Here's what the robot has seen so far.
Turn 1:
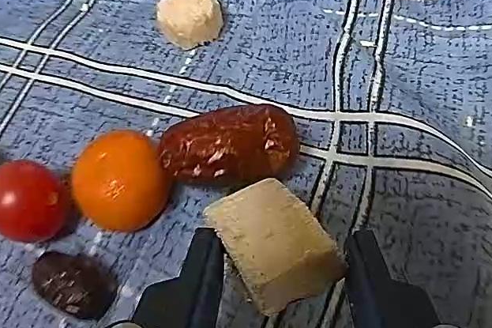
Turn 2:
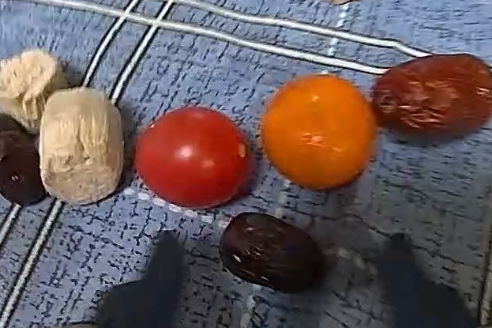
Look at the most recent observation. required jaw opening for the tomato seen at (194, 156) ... 34 mm
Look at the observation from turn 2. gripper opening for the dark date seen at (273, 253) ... 18 mm
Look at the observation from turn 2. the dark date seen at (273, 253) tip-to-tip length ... 29 mm
